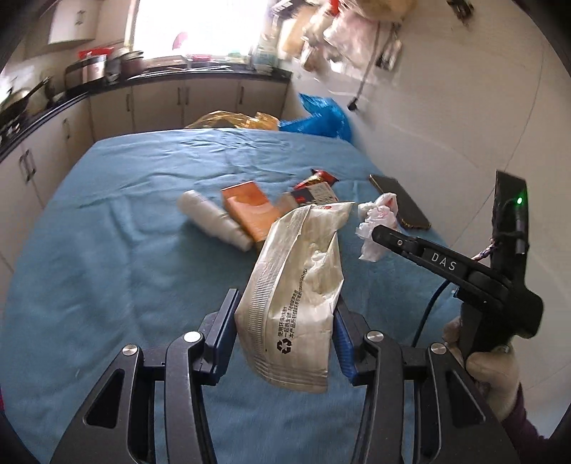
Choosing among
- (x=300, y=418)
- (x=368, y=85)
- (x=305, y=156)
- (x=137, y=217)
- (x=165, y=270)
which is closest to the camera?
(x=300, y=418)

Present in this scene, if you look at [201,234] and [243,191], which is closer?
[201,234]

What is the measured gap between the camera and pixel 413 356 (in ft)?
0.215

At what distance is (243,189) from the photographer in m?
0.268

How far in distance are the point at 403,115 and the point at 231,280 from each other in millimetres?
648

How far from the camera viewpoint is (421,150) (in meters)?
0.478

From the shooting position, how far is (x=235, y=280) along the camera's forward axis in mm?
207

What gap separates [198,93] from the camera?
112.9 cm

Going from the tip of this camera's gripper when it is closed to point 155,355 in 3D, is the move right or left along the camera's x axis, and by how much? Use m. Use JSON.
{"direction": "left", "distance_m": 0.051}

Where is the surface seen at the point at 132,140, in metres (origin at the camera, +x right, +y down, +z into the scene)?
(-0.341, -0.218, 0.373)

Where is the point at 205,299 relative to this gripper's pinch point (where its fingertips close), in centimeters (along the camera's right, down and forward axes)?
(-7.1, 2.1, 5.4)

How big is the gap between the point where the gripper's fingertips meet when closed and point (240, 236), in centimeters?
11.0

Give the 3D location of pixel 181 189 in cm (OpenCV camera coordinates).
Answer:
(-14.6, -6.8, 28.5)

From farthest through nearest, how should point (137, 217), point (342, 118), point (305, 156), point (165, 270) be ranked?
point (342, 118), point (305, 156), point (137, 217), point (165, 270)

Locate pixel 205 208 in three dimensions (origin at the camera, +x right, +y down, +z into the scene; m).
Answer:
(-0.086, -0.032, 0.227)

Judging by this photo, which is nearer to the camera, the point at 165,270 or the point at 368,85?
the point at 165,270

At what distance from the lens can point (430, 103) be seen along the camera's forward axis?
15.99 inches

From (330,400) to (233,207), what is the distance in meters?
0.219

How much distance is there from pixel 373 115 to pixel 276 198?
0.575m

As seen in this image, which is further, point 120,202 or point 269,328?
point 120,202

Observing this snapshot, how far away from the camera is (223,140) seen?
0.424m

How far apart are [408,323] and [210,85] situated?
1.548 meters

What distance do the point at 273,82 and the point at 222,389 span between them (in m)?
1.607

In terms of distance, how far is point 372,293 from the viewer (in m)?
0.227

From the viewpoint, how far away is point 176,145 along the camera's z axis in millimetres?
379

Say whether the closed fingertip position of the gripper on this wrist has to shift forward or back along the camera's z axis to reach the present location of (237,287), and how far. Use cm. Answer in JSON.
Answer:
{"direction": "forward", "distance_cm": 7.2}

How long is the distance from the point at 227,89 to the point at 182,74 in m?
0.329
